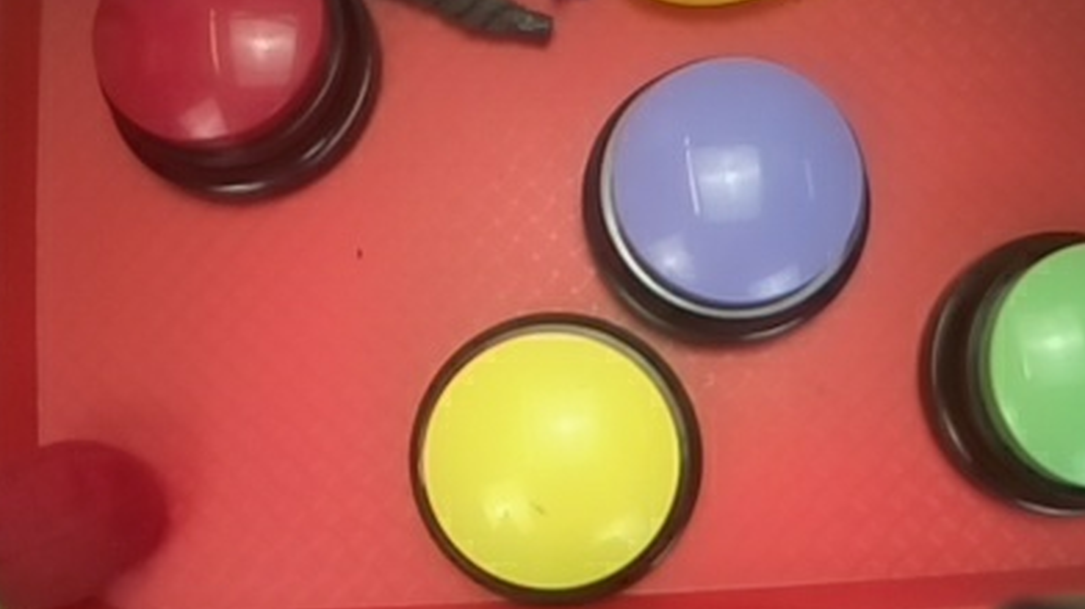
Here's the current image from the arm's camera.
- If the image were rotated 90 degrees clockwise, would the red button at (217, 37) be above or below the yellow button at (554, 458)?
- above
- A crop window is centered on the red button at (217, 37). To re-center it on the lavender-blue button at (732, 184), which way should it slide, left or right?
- right
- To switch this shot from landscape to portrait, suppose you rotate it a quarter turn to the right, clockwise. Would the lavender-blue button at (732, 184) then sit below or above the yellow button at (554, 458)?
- below
